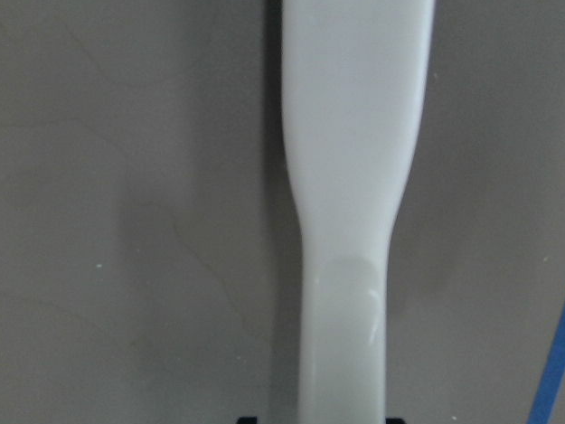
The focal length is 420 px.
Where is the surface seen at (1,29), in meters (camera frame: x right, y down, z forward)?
(-0.105, -0.068, 0.155)

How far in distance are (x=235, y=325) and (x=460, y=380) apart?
107 millimetres

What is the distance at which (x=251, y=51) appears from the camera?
0.159 metres

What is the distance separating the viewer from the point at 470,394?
0.193 meters

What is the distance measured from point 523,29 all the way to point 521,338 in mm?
132

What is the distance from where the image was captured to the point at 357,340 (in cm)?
13.2

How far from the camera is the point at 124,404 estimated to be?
0.624ft

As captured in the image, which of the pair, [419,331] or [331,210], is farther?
[419,331]

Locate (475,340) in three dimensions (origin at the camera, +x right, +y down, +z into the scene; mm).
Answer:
(87, 58, 187)

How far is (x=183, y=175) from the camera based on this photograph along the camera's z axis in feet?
0.553

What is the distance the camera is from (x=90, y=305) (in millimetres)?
180

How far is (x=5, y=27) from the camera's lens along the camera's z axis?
15.5cm

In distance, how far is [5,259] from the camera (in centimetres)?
17.4

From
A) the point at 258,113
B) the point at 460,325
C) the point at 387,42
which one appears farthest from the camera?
the point at 460,325

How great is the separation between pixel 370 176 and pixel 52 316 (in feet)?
0.485

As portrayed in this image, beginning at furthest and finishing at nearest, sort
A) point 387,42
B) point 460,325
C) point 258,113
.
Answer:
point 460,325 → point 258,113 → point 387,42

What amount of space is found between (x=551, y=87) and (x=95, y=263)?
199mm

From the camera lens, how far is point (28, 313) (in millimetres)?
180

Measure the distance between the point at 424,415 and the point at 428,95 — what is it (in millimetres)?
145

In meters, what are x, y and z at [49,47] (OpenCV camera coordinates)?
(-0.088, -0.062, 0.157)

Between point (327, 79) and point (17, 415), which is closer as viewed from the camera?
point (327, 79)

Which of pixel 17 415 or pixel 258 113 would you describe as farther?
pixel 17 415

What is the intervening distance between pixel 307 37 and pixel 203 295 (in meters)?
0.112
